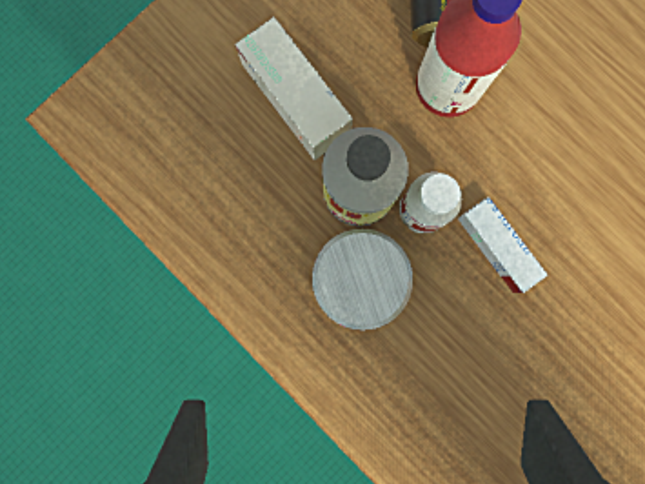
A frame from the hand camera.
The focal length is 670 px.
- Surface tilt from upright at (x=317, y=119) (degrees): 90
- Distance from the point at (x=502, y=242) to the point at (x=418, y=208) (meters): 0.090
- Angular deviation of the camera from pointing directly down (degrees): 5
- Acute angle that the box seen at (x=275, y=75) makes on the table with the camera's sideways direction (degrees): 53
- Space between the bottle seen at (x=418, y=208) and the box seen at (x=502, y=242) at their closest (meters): 0.010
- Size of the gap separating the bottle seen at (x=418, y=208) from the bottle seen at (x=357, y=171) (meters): 0.006
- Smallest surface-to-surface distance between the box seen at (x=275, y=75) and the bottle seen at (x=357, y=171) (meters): 0.014
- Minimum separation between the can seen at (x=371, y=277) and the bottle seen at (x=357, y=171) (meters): 0.005
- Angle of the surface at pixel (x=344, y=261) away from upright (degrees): 90
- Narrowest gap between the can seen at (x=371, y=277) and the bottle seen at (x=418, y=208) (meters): 0.021
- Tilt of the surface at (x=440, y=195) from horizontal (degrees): 0
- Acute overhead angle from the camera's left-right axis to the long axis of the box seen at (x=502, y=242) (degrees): 55
